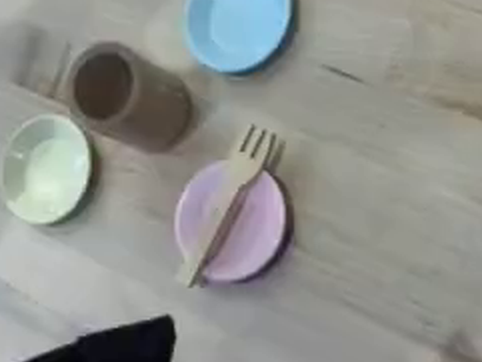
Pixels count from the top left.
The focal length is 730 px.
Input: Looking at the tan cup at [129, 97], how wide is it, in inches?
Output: 2.1 inches.
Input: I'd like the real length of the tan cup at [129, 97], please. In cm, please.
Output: 7.8 centimeters.
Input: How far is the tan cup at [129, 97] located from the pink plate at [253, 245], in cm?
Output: 12.9 centimeters.
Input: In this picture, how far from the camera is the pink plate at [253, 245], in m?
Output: 0.467 meters.
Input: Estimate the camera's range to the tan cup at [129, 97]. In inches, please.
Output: 18.9 inches.
